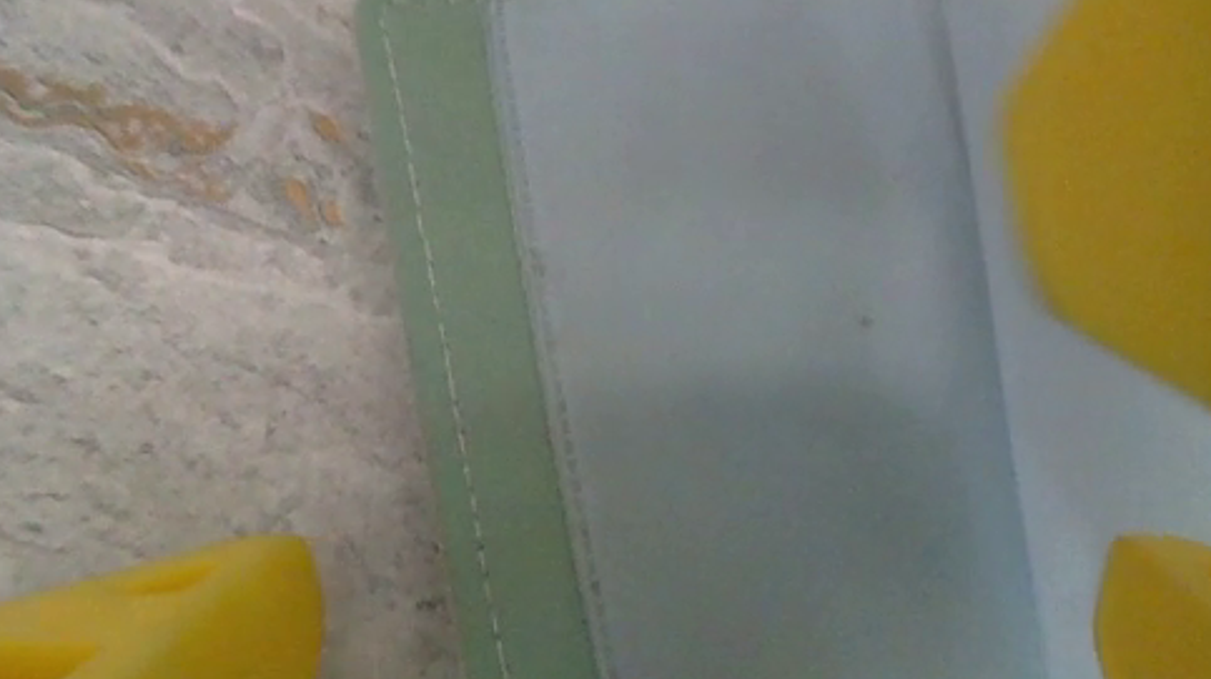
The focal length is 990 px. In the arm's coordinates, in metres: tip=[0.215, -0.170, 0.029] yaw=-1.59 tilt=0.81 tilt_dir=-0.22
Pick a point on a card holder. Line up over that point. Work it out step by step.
Card holder: pixel (733, 372)
Spot straight below the gripper: (669, 588)
Gap right in the image ≈ 0.008 m
Gap up in the image ≈ 0.025 m
Image right, in the arm's axes = (cos(yaw), sin(yaw)) = (cos(-1.59), sin(-1.59)) = (-0.019, -1.000)
Image up, in the arm's axes = (-sin(yaw), cos(yaw)) = (1.000, -0.019)
Move = gap right * image right + gap up * image up = 0.008 * (-0.019, -1.000) + 0.025 * (1.000, -0.019) = (0.025, -0.008) m
Goal = tip + move = (0.215, -0.170) + (0.025, -0.008) = (0.240, -0.178) m
Distance to move = sqrt(0.025^2 + (-0.008)^2) = 0.026 m
Lined up before moving (within 0.02 m)? 0.026 >= 0.02, so no
